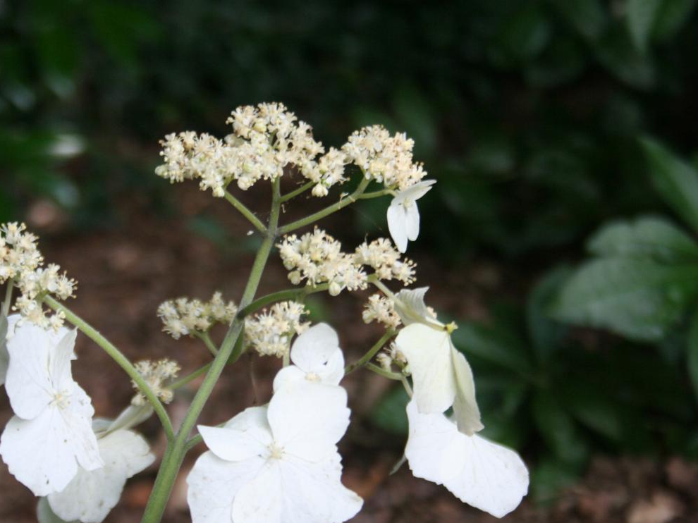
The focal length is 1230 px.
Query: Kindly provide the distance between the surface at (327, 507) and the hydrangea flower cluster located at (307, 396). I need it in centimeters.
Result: approx 3.0 cm
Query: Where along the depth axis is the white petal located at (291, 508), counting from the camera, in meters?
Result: That's 0.330 m.
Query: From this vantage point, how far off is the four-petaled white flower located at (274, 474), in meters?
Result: Looks like 0.335 m.
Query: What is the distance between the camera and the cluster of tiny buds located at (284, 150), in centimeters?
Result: Somewhere near 35.6 cm.
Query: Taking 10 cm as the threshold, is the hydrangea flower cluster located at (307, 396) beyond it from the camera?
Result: Yes.
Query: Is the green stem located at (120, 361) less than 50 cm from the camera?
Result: Yes.
